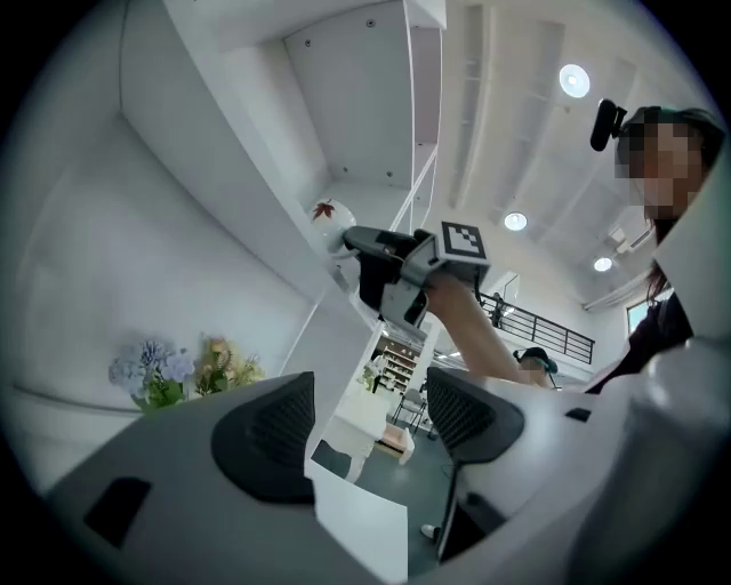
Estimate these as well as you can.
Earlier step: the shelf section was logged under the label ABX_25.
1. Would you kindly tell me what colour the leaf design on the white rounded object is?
The leaf design is red.
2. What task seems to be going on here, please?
Handling a white object at a shelf
3. Which is the closer of the two, the spot at (329, 223) or the surface at (384, 226)?
the spot at (329, 223)
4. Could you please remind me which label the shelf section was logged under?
ABX_25
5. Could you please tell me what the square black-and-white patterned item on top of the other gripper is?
It is a fiducial marker tag.
